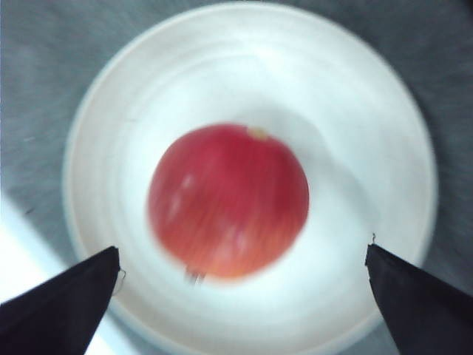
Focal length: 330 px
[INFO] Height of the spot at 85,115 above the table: 2.4 centimetres
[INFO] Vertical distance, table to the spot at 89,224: 1.6 centimetres
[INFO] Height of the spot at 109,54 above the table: 0.0 centimetres
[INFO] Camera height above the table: 19.6 centimetres
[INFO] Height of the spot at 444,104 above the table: 0.0 centimetres
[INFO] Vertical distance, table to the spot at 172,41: 1.8 centimetres
